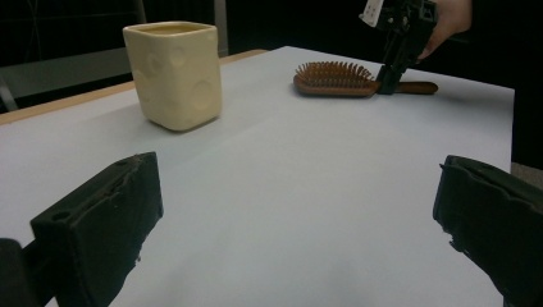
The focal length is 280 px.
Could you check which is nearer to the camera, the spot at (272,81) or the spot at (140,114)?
The closer one is the spot at (140,114).
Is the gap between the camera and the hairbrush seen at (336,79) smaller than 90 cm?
yes
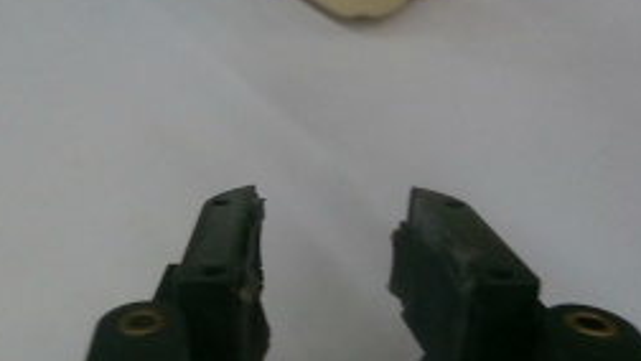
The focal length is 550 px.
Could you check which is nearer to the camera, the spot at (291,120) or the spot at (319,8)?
The closer one is the spot at (291,120).
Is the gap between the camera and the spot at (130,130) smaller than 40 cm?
yes
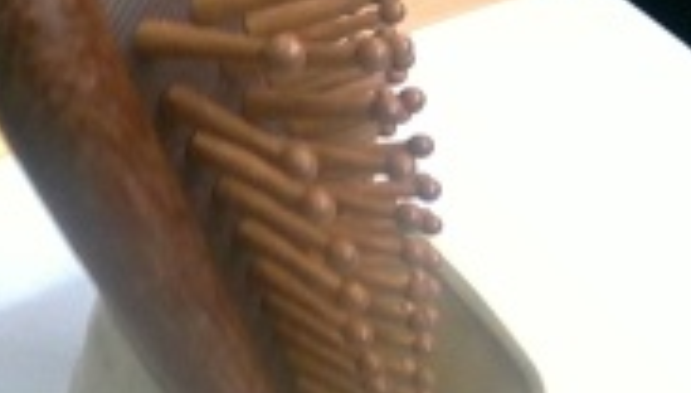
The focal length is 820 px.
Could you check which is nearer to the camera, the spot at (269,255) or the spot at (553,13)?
The closer one is the spot at (269,255).
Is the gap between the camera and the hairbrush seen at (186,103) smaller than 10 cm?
yes
